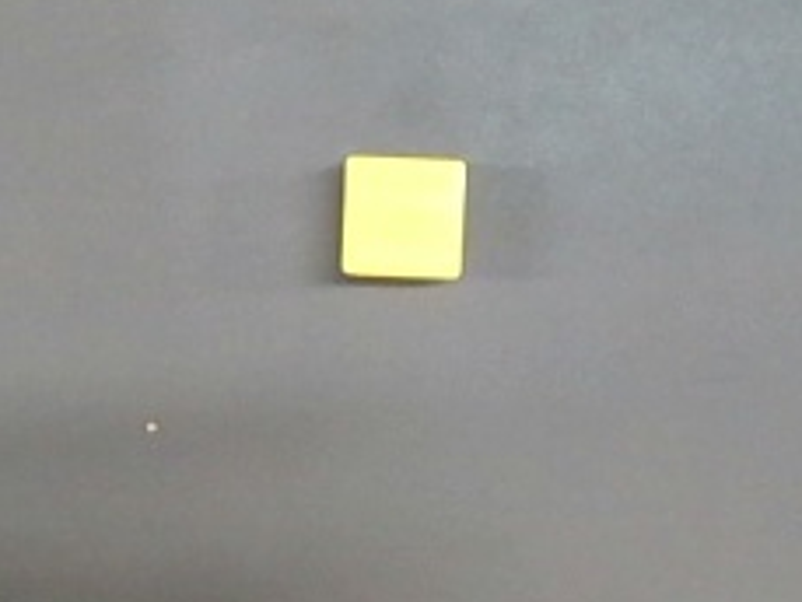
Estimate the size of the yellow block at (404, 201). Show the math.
True span ≈ 4.9 cm
Edge pixels: (401, 276), (406, 157)
Span in pixels = √((406 - 401)² + (276 - 157)²) = 119 px
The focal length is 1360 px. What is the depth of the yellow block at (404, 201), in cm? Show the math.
Distance = focal length · true span / span in pixels = 1360 · 4.9 / 119 = 56.0 cm
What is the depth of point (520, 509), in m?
0.624
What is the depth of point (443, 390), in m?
0.616
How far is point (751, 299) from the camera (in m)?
0.609
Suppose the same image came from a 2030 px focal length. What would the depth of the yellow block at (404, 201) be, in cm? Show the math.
Distance = focal length · true span / span in pixels = 2030 · 4.9 / 119 = 83.6 cm
